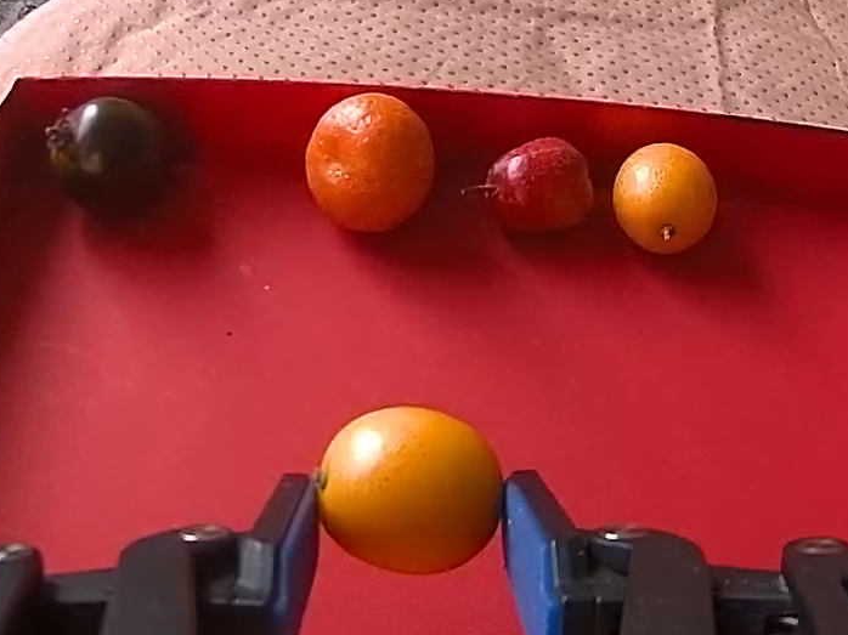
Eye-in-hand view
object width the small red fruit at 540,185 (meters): 0.033
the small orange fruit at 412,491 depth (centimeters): 14.0
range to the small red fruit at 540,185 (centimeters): 27.0
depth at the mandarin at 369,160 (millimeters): 261
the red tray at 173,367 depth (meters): 0.242
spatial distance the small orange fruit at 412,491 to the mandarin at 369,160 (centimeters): 13.9
